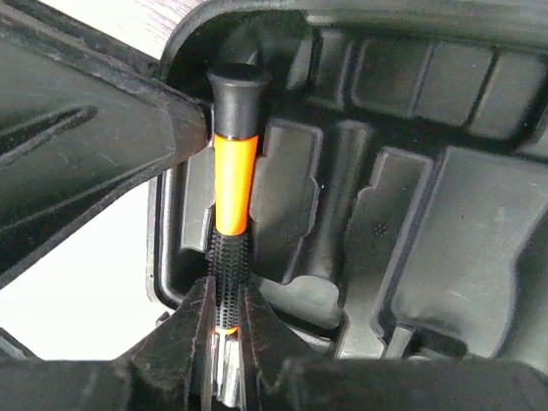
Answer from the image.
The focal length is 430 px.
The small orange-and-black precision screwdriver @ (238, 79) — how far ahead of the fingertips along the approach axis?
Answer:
0.4 inches forward.
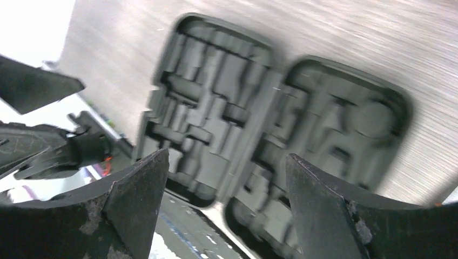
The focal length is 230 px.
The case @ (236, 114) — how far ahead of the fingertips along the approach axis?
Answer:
5.5 inches forward.
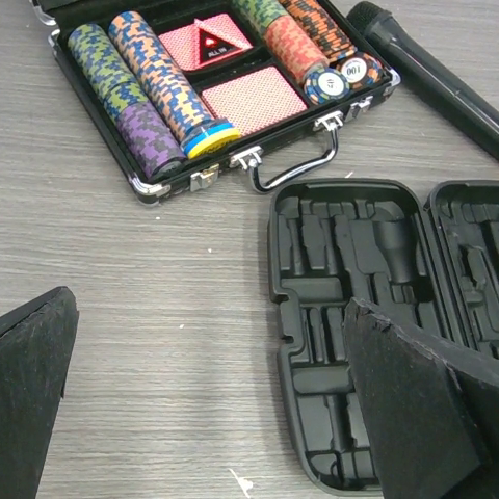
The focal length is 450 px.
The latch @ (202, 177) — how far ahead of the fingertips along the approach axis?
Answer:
8.5 inches forward.
